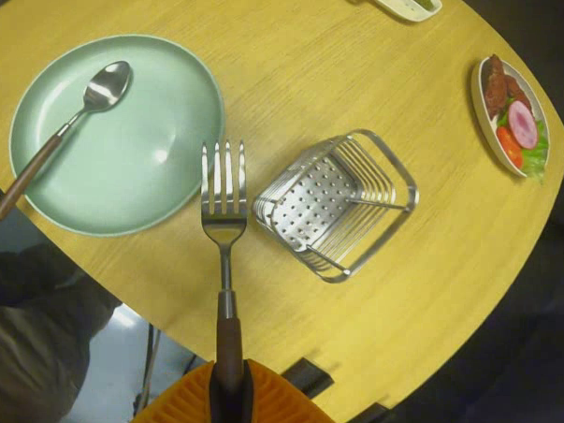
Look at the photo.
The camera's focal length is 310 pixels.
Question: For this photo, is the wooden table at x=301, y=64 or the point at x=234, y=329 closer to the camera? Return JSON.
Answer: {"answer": "point at x=234, y=329"}

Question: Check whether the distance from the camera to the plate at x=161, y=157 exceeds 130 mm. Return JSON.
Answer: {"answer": true}

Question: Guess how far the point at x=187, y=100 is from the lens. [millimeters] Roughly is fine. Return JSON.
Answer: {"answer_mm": 260}

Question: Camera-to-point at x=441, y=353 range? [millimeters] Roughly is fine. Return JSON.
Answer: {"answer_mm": 344}

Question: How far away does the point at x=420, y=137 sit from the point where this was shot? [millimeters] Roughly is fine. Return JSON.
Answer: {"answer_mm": 318}

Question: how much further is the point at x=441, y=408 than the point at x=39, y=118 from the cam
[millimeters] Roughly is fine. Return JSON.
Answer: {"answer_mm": 158}

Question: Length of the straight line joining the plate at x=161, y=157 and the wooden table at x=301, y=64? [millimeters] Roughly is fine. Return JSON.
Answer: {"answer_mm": 181}

